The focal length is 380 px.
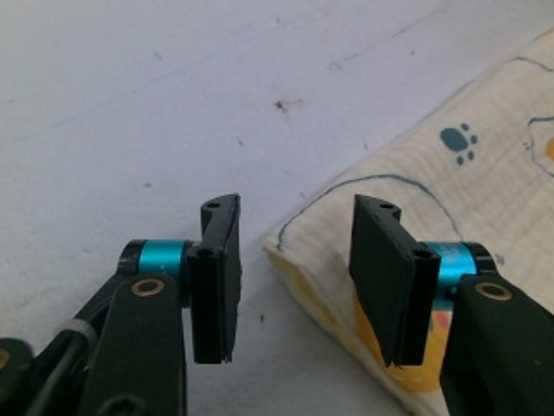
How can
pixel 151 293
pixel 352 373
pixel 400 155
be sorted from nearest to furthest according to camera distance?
pixel 151 293, pixel 352 373, pixel 400 155

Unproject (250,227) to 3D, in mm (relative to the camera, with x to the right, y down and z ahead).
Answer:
(-9, 7, 127)

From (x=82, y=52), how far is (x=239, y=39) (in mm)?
70

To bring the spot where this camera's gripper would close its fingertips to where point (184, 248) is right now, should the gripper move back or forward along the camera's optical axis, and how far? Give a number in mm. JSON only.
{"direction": "back", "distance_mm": 33}

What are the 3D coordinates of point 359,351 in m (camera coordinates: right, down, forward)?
(0.024, 0.042, 0.110)

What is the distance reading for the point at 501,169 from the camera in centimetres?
15.6

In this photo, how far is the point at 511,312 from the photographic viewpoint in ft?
0.211

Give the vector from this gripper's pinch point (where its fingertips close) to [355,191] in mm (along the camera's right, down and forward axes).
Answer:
(20, -12, 6)

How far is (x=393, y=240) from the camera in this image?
0.079 meters

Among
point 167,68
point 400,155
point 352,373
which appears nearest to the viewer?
point 352,373

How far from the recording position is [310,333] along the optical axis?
0.372 ft

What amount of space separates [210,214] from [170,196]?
0.142 ft

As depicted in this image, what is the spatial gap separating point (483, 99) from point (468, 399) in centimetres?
13.9

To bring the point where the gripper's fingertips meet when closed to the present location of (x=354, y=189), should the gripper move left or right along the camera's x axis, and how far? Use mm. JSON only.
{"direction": "right", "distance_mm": 19}

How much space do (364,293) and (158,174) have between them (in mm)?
81

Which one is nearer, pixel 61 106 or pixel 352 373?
pixel 352 373

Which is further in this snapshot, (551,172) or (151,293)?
(551,172)

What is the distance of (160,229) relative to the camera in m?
0.120

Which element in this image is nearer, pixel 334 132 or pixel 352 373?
pixel 352 373

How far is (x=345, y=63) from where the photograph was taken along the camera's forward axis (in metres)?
0.183

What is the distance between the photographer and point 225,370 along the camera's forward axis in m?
0.103

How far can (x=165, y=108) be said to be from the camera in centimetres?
14.6

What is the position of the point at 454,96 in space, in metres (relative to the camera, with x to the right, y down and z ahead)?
(0.085, -0.053, 0.183)

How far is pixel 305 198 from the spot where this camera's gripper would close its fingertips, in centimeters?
2.7

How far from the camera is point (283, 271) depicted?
109mm

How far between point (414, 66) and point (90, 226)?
169 millimetres

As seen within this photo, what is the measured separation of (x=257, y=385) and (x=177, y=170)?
75mm
